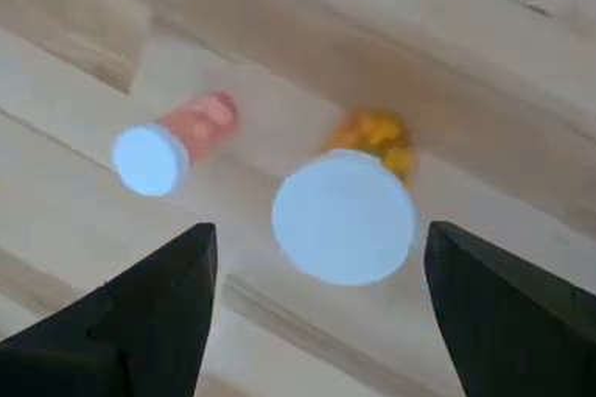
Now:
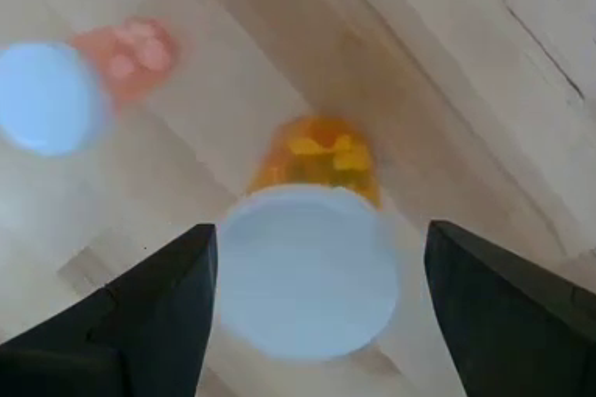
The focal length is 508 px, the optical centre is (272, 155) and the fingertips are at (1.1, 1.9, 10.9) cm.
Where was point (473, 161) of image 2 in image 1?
[482, 99]
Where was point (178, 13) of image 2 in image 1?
[228, 79]
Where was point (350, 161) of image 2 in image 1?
[380, 134]
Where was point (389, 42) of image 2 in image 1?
[373, 37]
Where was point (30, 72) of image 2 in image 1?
[137, 146]
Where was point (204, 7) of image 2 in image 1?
[247, 69]
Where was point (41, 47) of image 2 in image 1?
[137, 129]
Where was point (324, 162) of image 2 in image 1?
[362, 141]
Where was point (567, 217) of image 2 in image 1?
[592, 118]
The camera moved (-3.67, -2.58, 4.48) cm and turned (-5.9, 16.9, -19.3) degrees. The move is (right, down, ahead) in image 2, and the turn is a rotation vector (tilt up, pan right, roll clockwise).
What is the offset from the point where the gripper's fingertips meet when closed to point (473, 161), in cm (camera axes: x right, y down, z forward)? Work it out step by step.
Match in image 1: (482, 99)
Lens distortion: small
With the camera's turn undone = (482, 99) rotated by (5.9, -16.9, 19.3) degrees = (340, 96)
Disparity in x = 340 - 473 = -133 px
Pixels from centre = 340 - 272 = 68 px
Depth = (focal length * move right - pixels from centre * move ahead) / disparity = (508 * (-3.67) - 68 * 4.48) / (-133) = (-1864.36 - 304.64) / (-133) = -2169 / (-133) = 16.3 cm
Right of the camera = (x - centre x) * depth / focal length = (473 - 272) * 16.3 / 508 = 6.4 cm
Down from the camera = (y - centre y) * depth / focal length = (161 - 155) * 16.3 / 508 = 0.2 cm
Offset = (right, down, depth) - fingertips = (6.4, 0.2, 16.3) - (1.1, 1.9, 10.9) = (5.3, -1.7, 5.4) cm
If I closed now, would that point be between the fingertips? no
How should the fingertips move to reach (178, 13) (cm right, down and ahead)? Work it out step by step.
Match in image 1: (228, 79)
Lens distortion: small
With the camera's turn undone = (228, 79) rotated by (5.9, -16.9, 19.3) degrees = (109, -20)
Disparity in x = 109 - 178 = -69 px
Pixels from centre = 109 - 272 = -163 px
Depth = (focal length * move right - pixels from centre * move ahead) / disparity = (508 * (-3.67) - (-163) * 4.48) / (-69) = (-1864.36 - (-730.24)) / (-69) = -1134.12 / (-69) = 16.4 cm
Right of the camera = (x - centre x) * depth / focal length = (178 - 272) * 16.4 / 508 = -3.0 cm
Down from the camera = (y - centre y) * depth / focal length = (13 - 155) * 16.4 / 508 = -4.6 cm
Offset = (right, down, depth) - fingertips = (-3.0, -4.6, 16.4) - (1.1, 1.9, 10.9) = (-4.1, -6.5, 5.5) cm
If I closed now, would that point be between the fingertips? no
